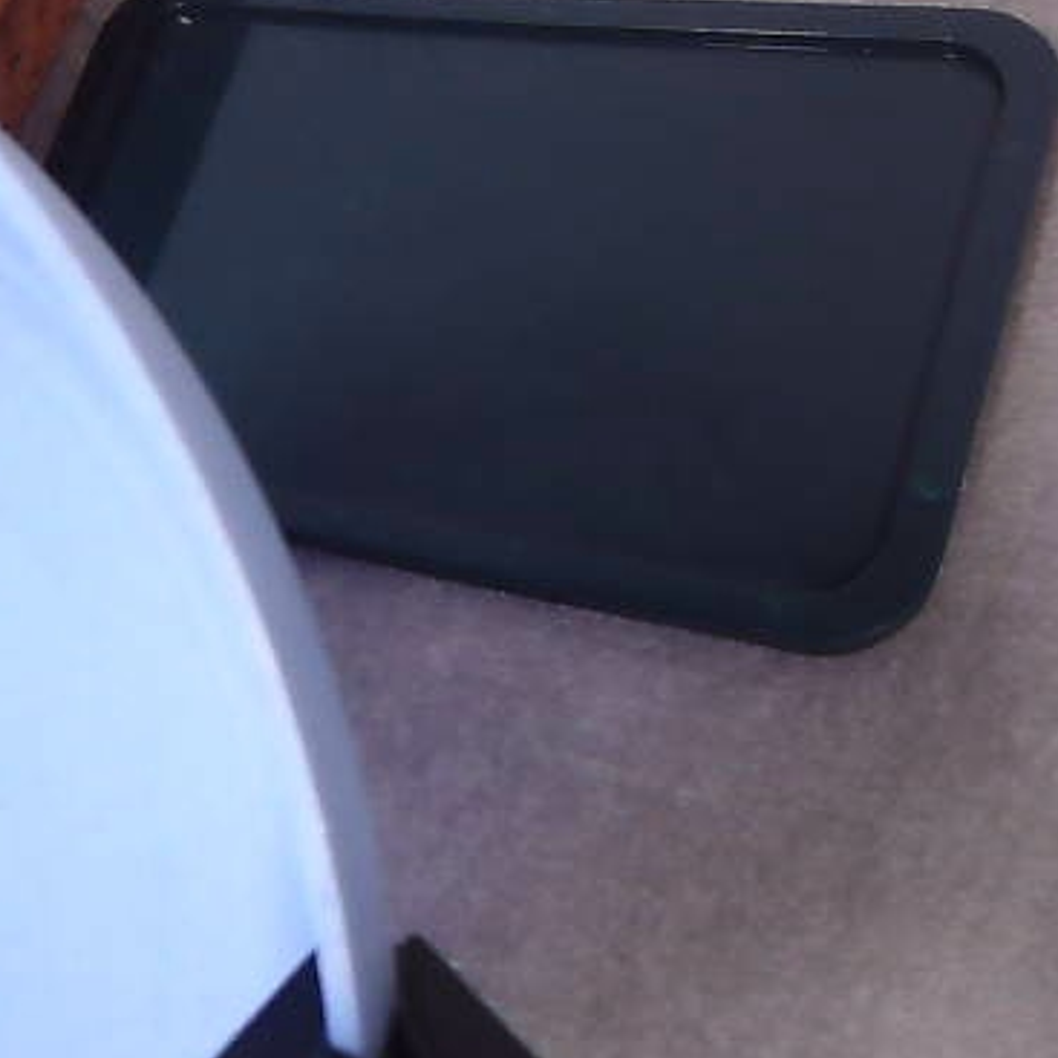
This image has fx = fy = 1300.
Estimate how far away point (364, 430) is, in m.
0.340
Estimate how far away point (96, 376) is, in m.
0.127
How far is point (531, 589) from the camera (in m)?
0.312
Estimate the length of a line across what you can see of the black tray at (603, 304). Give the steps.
Real size ≈ 27.0 cm
Opposite edges: (52, 158), (992, 351)
Apparent size = √((992 - 52)² + (351 - 158)²) = 960 px
